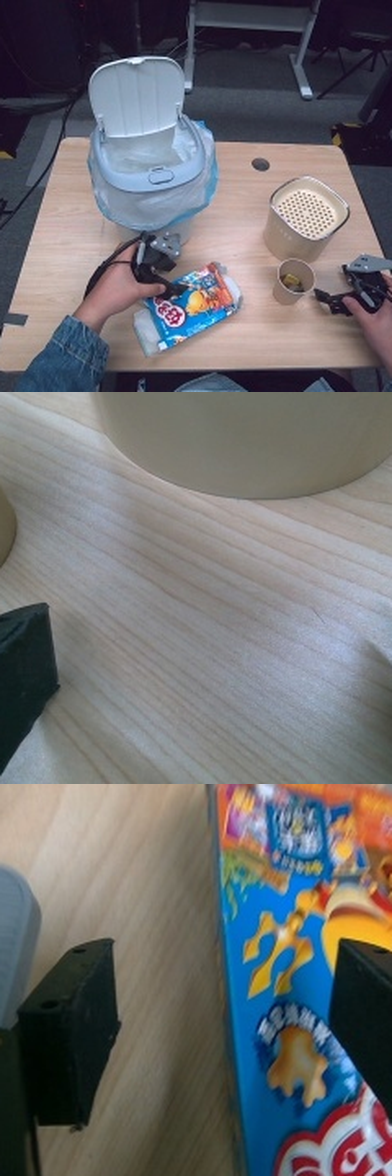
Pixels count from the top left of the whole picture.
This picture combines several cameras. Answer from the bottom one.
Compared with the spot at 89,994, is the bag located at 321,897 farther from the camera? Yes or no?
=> Yes.
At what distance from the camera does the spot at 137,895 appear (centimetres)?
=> It's about 15.1 centimetres away.
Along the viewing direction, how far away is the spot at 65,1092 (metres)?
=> The camera is 0.075 metres from the spot at 65,1092.
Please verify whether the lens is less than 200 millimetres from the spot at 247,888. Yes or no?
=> Yes.
